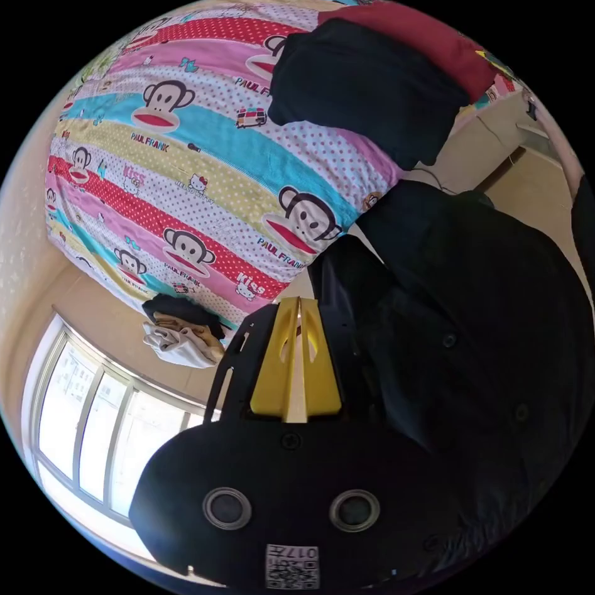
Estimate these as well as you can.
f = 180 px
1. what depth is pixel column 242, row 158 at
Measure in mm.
336 mm or so.
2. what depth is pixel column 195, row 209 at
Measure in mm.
424 mm or so.
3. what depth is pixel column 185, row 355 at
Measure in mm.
616 mm or so.
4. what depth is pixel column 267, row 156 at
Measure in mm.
334 mm or so.
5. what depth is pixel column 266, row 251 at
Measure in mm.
507 mm or so.
